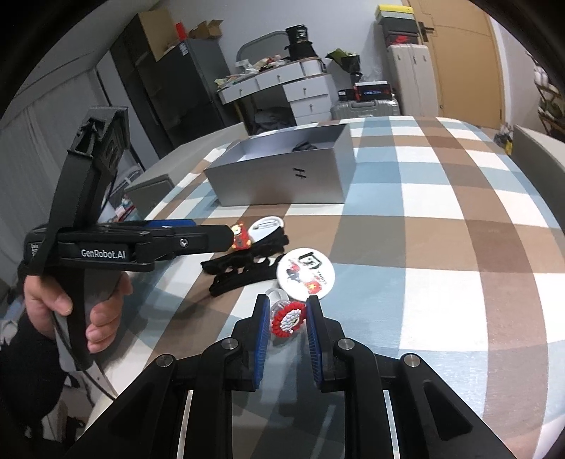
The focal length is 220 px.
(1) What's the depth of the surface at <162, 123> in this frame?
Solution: 201.1 cm.
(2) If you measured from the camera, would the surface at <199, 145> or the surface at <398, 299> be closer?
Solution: The surface at <398, 299>.
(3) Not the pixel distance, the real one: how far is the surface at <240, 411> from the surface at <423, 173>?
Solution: 30.6 cm.
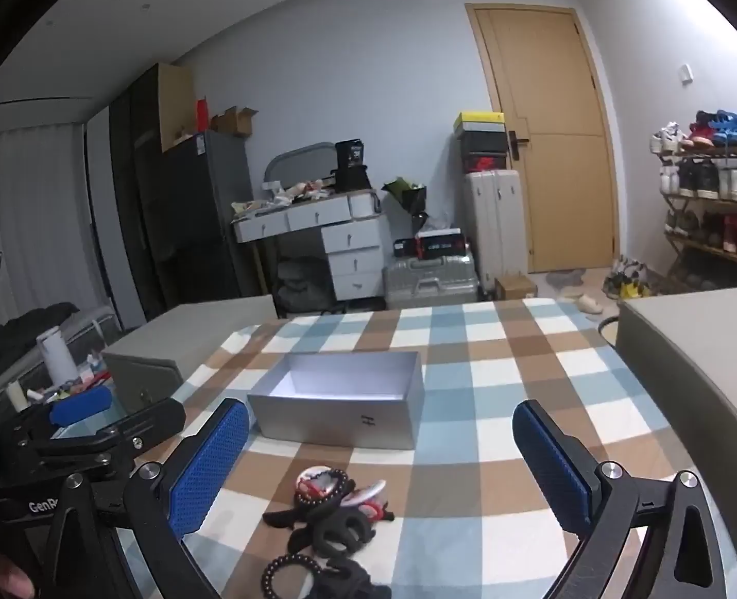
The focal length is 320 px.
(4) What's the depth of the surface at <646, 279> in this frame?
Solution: 133.7 cm.
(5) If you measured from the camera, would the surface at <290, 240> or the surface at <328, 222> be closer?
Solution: The surface at <328, 222>.
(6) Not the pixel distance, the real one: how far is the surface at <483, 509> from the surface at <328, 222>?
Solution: 175.4 cm.
